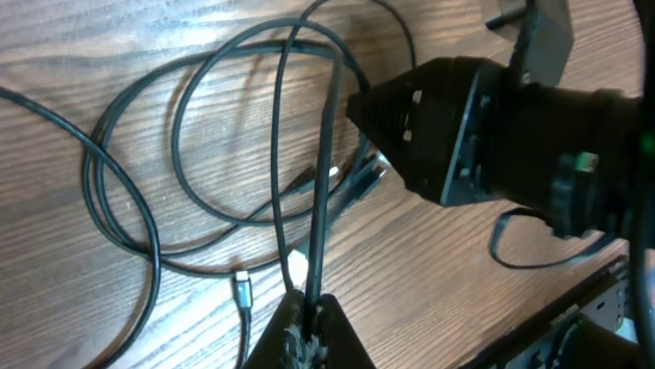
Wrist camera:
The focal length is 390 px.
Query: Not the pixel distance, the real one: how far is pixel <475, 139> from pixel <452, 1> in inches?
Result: 7.1
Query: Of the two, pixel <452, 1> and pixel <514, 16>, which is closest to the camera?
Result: pixel <514, 16>
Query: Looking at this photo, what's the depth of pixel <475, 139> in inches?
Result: 6.9
